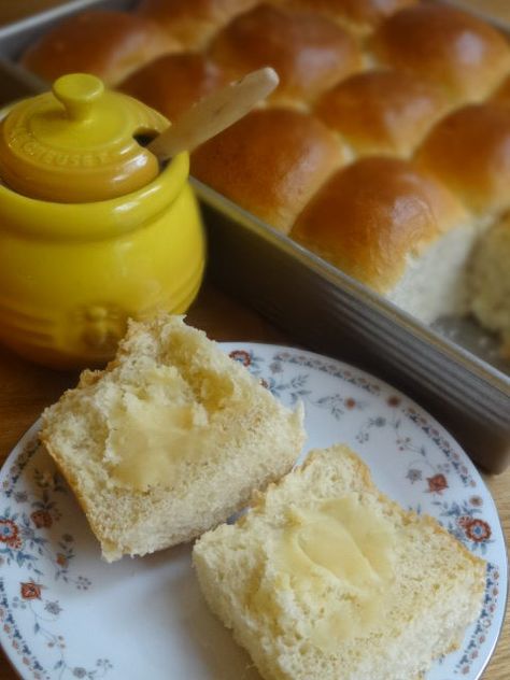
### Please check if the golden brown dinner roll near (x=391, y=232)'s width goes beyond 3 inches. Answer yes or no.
No

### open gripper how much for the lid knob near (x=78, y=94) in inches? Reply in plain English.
Side to side, the width of the lid knob near (x=78, y=94) is about 0.7 inches.

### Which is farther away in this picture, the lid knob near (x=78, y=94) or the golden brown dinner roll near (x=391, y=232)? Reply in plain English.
Out of the lid knob near (x=78, y=94) and the golden brown dinner roll near (x=391, y=232), the one further from the camera is the golden brown dinner roll.

